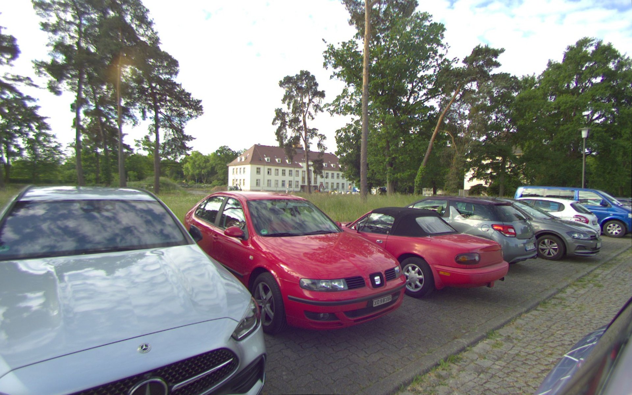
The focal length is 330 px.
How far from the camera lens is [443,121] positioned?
145ft

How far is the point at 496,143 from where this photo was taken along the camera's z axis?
4661 centimetres

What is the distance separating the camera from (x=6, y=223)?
8.34 feet

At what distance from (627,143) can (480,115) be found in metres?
27.1

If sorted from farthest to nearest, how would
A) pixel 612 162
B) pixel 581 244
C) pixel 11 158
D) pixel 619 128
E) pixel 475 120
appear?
pixel 11 158, pixel 619 128, pixel 612 162, pixel 475 120, pixel 581 244

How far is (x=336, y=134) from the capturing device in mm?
76876

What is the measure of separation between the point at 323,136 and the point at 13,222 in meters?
55.4

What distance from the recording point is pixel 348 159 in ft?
239

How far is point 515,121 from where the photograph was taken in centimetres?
4963

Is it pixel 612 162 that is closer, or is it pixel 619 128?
pixel 612 162

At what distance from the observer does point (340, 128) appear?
76.2m

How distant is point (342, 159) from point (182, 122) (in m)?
35.5

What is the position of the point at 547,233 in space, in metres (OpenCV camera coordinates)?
(5.88, 0.96, 8.15)

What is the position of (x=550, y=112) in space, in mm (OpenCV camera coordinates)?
(43503, -14246, 59623)

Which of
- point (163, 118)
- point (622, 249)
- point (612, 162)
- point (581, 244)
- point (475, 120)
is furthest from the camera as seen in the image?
point (612, 162)

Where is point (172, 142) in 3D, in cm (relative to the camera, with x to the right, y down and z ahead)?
(-1849, -659, 4350)

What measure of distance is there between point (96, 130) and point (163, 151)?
10521 millimetres

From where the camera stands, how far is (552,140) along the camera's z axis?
181ft

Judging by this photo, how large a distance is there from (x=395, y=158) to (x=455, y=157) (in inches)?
328

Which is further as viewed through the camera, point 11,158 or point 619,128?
point 11,158

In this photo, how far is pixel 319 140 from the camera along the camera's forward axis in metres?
57.6

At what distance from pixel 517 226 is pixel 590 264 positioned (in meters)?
2.59
